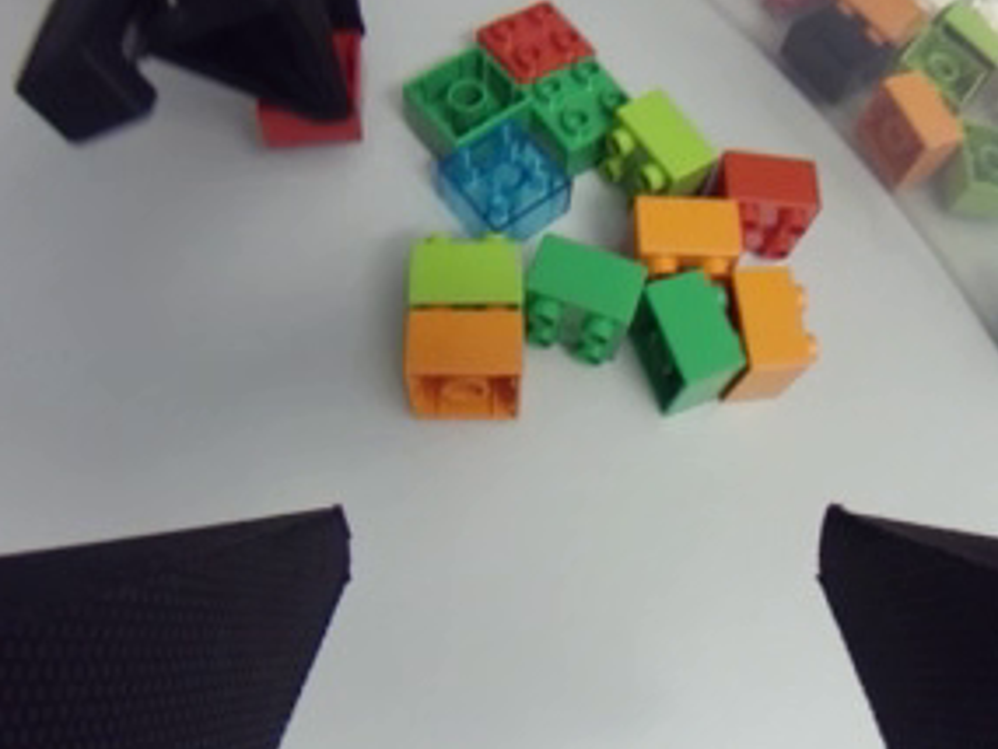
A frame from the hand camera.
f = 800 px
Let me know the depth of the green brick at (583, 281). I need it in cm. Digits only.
22.3

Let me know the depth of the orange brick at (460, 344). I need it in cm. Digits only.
21.0

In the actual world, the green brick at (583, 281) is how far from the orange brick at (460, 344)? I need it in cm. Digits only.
3.9

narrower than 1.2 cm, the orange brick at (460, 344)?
no

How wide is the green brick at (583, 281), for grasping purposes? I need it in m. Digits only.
0.031

